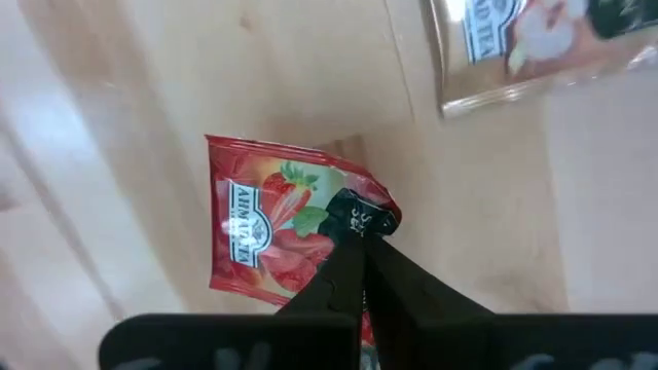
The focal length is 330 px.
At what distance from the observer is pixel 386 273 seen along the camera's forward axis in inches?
3.01

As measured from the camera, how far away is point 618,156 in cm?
12.0

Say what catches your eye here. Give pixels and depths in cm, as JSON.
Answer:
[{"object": "red strawberry sachet", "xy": [279, 231], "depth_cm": 12.2}]

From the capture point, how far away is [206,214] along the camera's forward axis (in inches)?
6.02

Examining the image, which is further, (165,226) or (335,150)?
(165,226)

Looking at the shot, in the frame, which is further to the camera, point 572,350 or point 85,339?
point 85,339

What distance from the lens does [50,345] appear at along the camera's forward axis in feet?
0.660

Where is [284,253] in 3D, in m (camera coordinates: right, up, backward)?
(-0.017, -0.024, -0.122)

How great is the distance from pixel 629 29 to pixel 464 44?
49mm

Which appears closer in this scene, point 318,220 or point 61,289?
point 318,220

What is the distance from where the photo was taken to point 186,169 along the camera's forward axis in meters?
0.147

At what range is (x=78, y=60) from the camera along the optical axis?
13.7 cm

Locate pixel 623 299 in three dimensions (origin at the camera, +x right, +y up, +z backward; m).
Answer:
(0.122, -0.047, -0.138)

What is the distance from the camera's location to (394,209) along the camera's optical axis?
0.349 feet

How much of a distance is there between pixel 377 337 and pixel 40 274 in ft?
0.648

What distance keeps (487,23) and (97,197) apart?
181 mm

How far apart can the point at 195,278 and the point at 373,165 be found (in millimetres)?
106

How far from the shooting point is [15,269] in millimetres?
183
